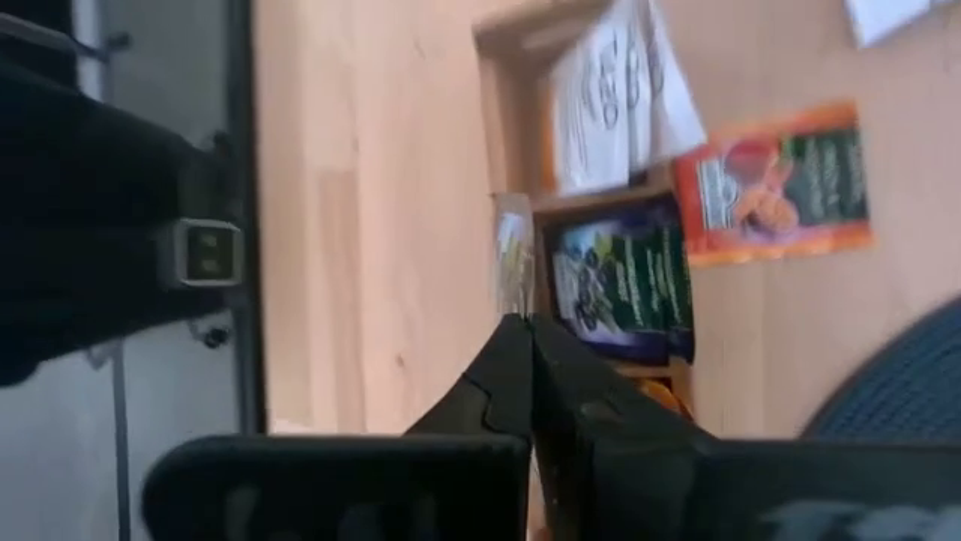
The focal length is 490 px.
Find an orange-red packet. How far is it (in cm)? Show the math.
Position in the image: (772, 196)
Endpoints: (762, 123), (780, 255)
Size in pixels = √((780 - 762)² + (255 - 123)²) = 133 px
True size ≈ 6.2 cm
Depth = focal length × true size / size in pixels = 490 × 6.2 / 133 = 22.8 cm
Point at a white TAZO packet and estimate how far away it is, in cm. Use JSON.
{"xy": [625, 122], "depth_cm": 18.4}
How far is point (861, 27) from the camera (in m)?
0.21
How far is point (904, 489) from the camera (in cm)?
3.4
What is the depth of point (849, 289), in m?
0.21
